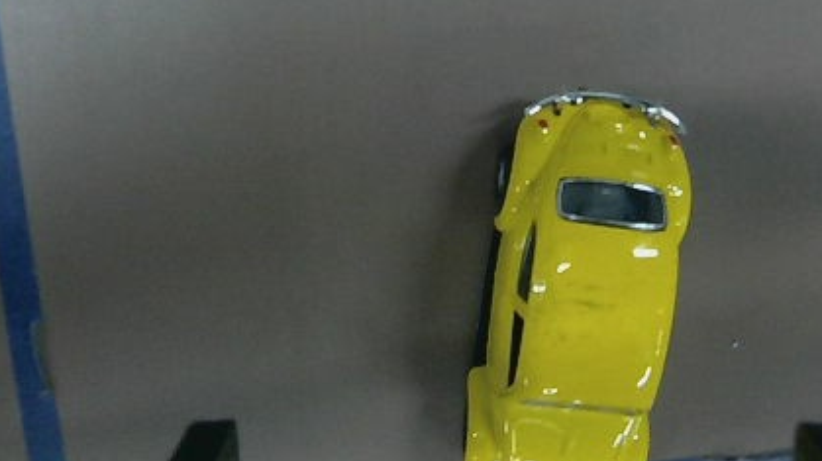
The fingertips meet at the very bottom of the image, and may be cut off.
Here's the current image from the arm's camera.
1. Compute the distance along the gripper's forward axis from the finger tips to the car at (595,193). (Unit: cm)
Close to 4.6 cm.
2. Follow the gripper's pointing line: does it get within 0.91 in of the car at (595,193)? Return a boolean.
False
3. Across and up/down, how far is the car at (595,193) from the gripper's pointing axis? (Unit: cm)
The gripper should go 2.3 cm to the right and 3.6 cm up.
